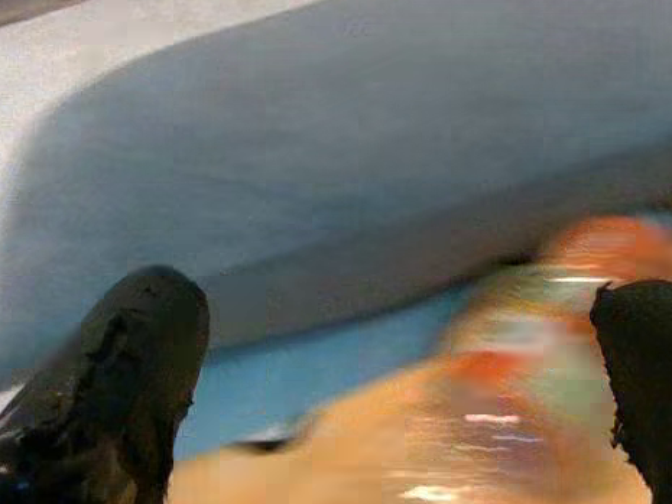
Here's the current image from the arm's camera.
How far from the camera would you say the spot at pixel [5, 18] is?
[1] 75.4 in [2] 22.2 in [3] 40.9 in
3
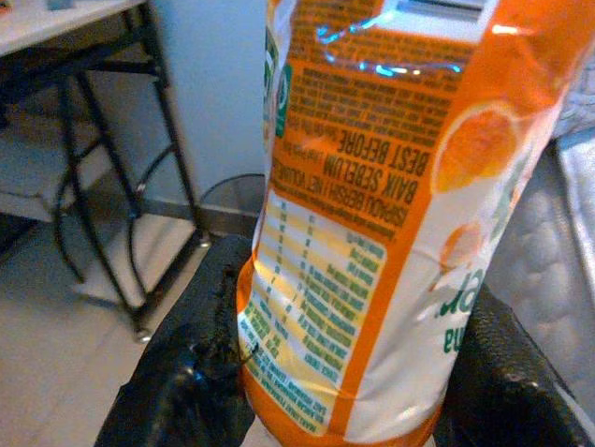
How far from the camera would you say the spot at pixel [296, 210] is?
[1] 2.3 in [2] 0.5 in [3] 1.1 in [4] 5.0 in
1
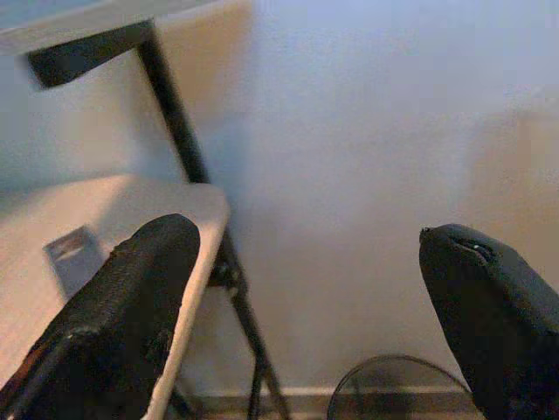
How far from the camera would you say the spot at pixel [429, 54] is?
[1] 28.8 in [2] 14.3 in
2
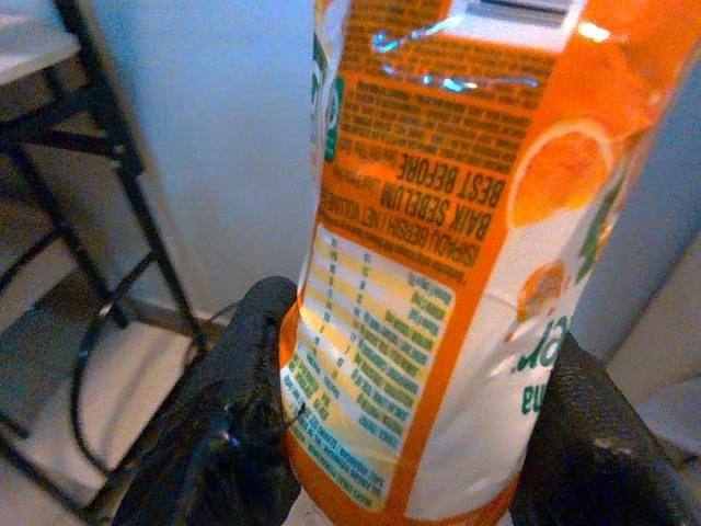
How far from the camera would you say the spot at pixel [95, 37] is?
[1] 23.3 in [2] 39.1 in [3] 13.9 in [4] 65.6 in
1
